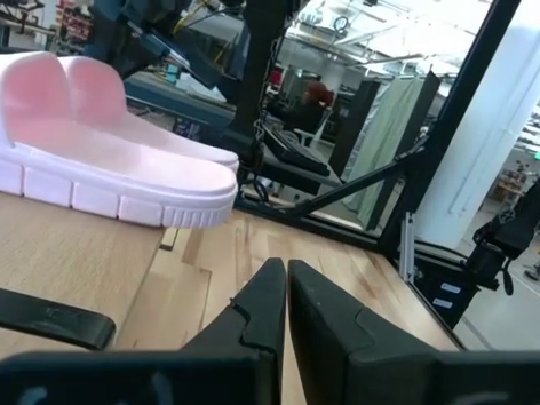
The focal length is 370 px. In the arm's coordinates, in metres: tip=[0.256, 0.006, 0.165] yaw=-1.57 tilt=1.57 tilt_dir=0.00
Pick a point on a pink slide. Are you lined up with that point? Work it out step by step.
Pink slide: pixel (95, 81)
Spot straight below the gripper: below the image
Error right in the image ≈ -0.151 m
Error up in the image ≈ 0.225 m
Image right, in the arm's axes = (cos(yaw), sin(yaw)) = (cos(-1.57), sin(-1.57)) = (0.001, -1.000)
Image up, in the arm's axes = (-sin(yaw), cos(yaw)) = (1.000, 0.001)
Move = error right × image right + error up × image up = -0.151 × (0.001, -1.000) + 0.225 × (1.000, 0.001) = (0.225, 0.151) m
New position = tip + move = (0.256, 0.006) + (0.225, 0.151) = (0.481, 0.157) m
Length of the move = √(0.225² + 0.151²) = 0.271 m
Lined up (within 0.02 m)? 0.271 ≥ 0.02, so no
